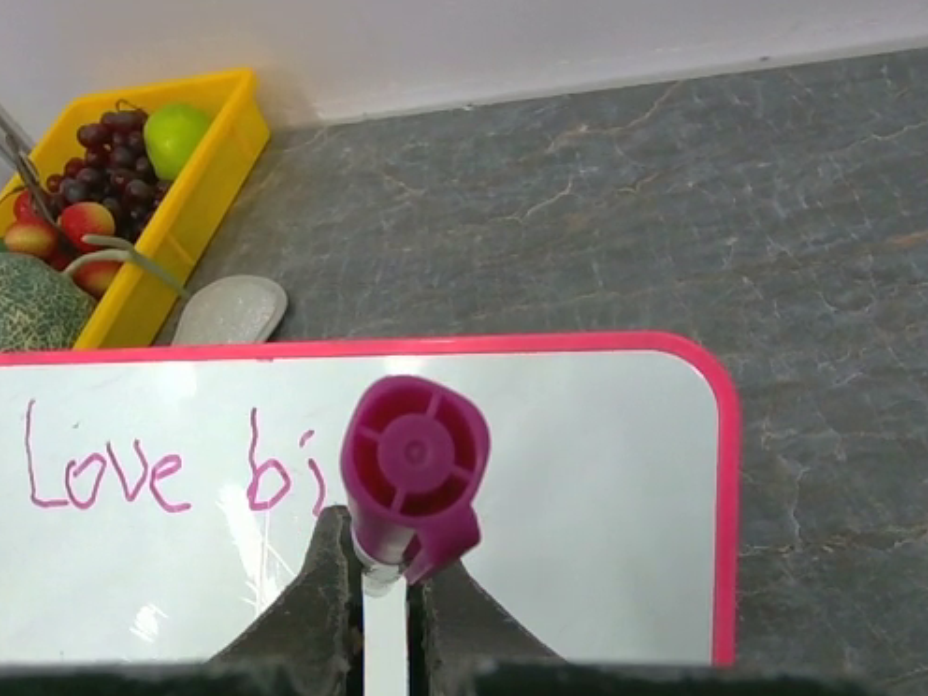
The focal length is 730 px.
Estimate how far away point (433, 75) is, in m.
0.621
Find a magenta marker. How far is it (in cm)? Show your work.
Location: (416, 438)
Edge pixels: (343, 479), (479, 479)
Span in the image = 479 - 343 = 136 px
Physical span ≈ 1.2 cm
Distance from the camera = focal length * physical span / span in the image = 730 * 1.2 / 136 = 6.4 cm
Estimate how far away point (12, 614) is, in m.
0.325
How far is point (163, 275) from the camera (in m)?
0.568
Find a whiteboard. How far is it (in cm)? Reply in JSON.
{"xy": [126, 502], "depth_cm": 29.6}
